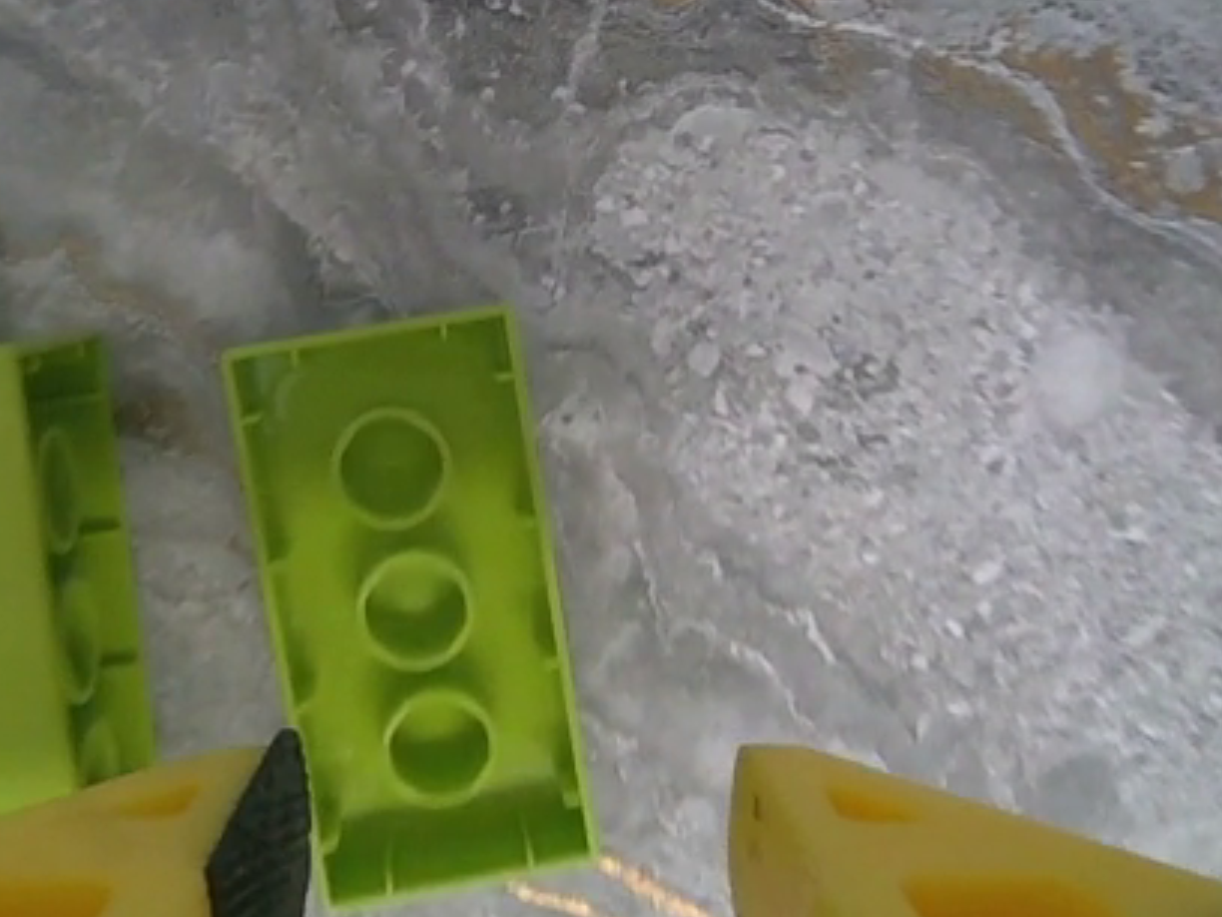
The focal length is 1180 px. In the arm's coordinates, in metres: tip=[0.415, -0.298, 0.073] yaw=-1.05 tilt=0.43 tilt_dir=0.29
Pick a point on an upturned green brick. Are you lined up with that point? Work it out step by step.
Upturned green brick: pixel (402, 606)
Spot straight below the gripper: (475, 671)
Error right in the picture: about -0.008 m
Error up in the picture: about 0.007 m
Picture right, in the arm's axes = (cos(yaw), sin(yaw)) = (cos(-1.05), sin(-1.05)) = (0.498, -0.867)
Picture up, in the arm's axes = (-sin(yaw), cos(yaw)) = (0.867, 0.498)
Move = error right * picture right + error up * picture up = -0.008 * (0.498, -0.867) + 0.007 * (0.867, 0.498) = (0.002, 0.010) m
Target = tip + move = (0.415, -0.298) + (0.002, 0.010) = (0.417, -0.288) m
Distance to move = sqrt(0.002^2 + 0.010^2) = 0.010 m
Lined up (within 0.02 m)? 0.010 < 0.02, so yes
